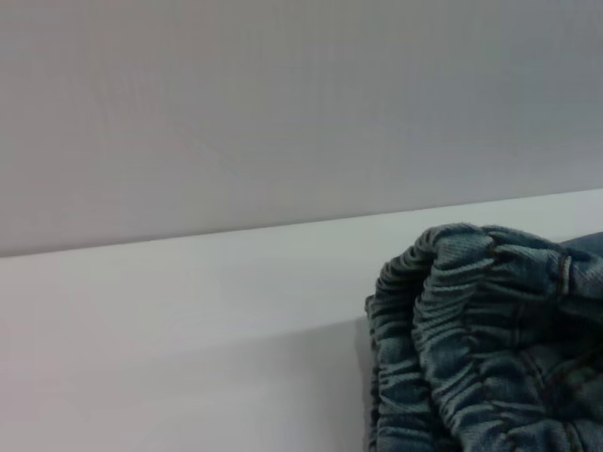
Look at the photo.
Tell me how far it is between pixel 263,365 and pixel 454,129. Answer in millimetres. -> The distance is about 160 mm.
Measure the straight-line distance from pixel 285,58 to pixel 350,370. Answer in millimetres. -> approx 142 mm
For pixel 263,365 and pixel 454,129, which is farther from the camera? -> Pixel 454,129 is deeper.
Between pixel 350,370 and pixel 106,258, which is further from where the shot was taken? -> I'd go with pixel 106,258.
